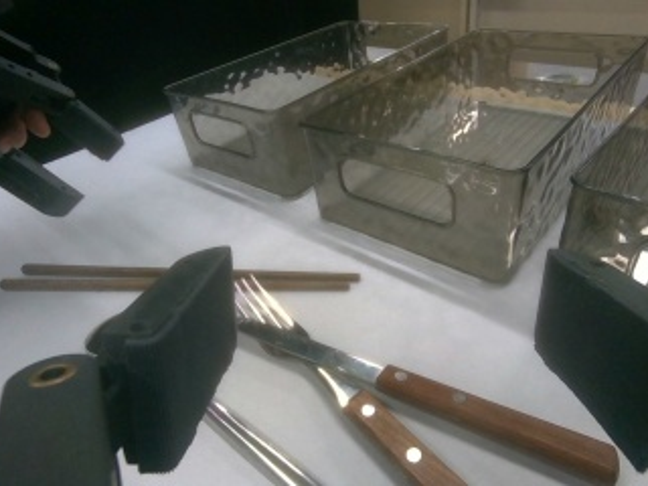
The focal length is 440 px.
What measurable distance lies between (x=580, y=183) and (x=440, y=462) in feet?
0.429

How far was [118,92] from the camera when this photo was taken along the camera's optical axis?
0.673 metres

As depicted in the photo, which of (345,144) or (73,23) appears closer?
(345,144)

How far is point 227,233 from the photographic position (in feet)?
1.117

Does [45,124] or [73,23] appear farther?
[73,23]

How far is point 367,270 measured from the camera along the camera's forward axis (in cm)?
28.3

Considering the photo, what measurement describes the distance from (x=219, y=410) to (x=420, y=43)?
0.377 m

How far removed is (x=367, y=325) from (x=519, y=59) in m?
0.332

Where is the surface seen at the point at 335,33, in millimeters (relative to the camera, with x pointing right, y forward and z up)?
(14, 543, 259)

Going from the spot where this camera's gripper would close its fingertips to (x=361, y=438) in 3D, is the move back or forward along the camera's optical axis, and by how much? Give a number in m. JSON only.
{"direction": "forward", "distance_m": 0.082}

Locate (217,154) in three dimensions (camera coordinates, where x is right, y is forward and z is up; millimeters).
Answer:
(-95, 403, 80)

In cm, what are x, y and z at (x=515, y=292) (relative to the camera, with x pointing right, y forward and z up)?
(11.0, 24.7, -2.8)

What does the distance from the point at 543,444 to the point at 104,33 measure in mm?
716

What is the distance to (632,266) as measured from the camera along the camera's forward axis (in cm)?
18.7

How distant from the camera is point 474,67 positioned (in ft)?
1.476

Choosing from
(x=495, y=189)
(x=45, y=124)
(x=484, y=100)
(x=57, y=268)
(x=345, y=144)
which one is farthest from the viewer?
(x=484, y=100)

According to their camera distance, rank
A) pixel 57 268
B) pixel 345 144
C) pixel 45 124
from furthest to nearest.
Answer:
pixel 57 268
pixel 45 124
pixel 345 144

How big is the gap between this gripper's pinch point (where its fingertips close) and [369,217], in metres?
0.187

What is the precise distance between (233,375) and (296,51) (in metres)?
0.401

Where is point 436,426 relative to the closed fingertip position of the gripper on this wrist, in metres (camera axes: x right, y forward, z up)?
(0.036, 0.081, -0.075)

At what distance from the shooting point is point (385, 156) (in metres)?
0.255

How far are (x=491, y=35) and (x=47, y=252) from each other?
0.444 meters

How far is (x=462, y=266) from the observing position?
0.858 ft

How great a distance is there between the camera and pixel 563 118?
0.413 m

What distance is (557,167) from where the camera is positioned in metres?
0.248

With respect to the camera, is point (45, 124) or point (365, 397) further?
point (45, 124)

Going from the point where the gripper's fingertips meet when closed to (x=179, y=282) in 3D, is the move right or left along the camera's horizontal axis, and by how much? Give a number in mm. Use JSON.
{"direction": "left", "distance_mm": 42}
